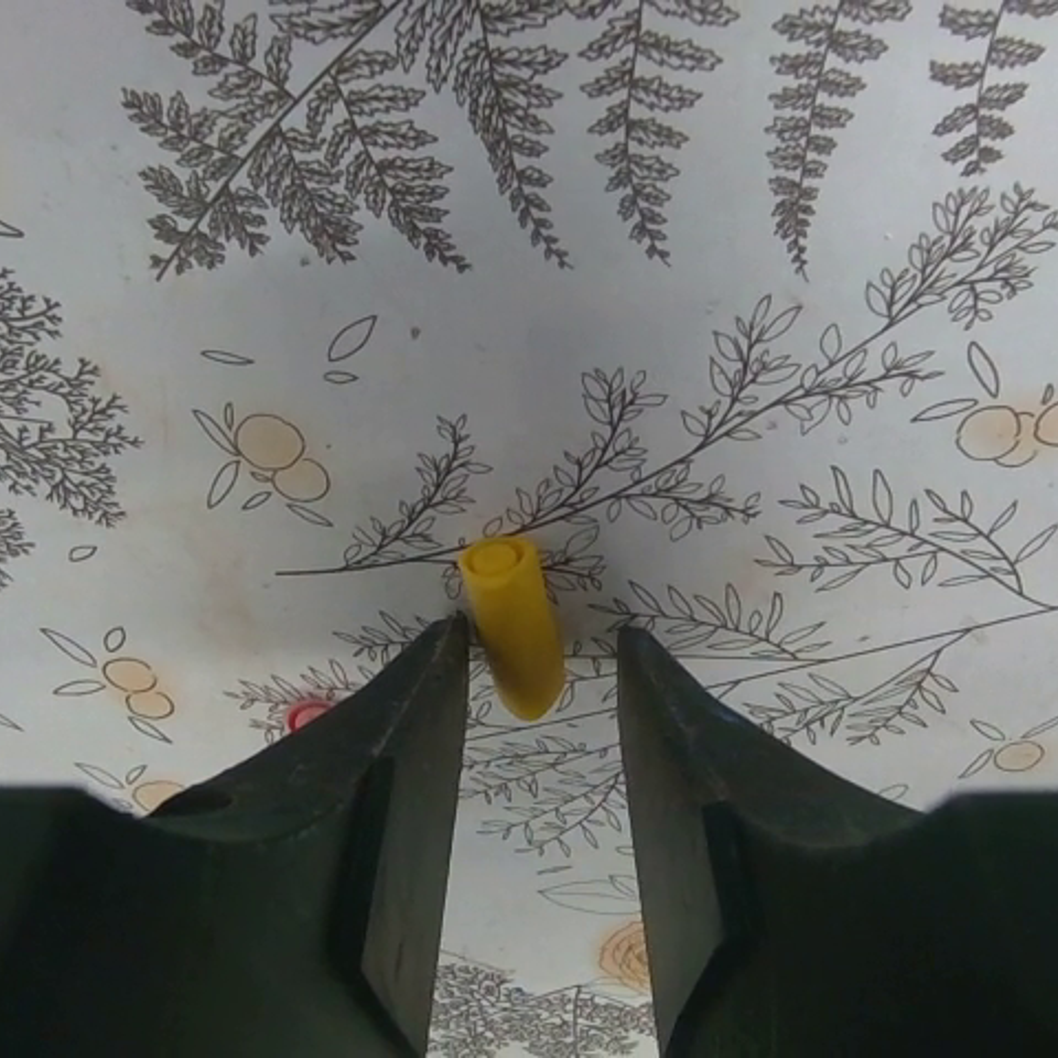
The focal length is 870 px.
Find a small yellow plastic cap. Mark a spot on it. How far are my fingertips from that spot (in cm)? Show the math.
Where the fingertips would meet: at (539, 641), depth: about 14.9 cm
Small yellow plastic cap: at (503, 578), depth: about 13.3 cm
Ahead = object depth - fingertip depth = 13.3 - 14.9 = -1.6 cm
Right of the fingertips: about -0.5 cm
Down from the fingertips: about -1.2 cm
Total distance = sqrt(ahead^2 + right^2 + down^2) = sqrt((-1.6)^2 + (-0.5)^2 + (-1.2)^2) = 2.1 cm
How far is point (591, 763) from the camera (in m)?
0.170
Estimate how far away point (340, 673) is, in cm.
15.6
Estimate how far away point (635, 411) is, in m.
0.123
